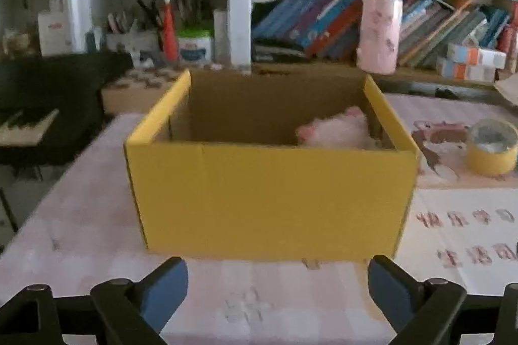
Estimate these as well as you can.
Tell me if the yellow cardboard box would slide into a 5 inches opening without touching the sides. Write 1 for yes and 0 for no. 0
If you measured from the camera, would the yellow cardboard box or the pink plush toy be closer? the yellow cardboard box
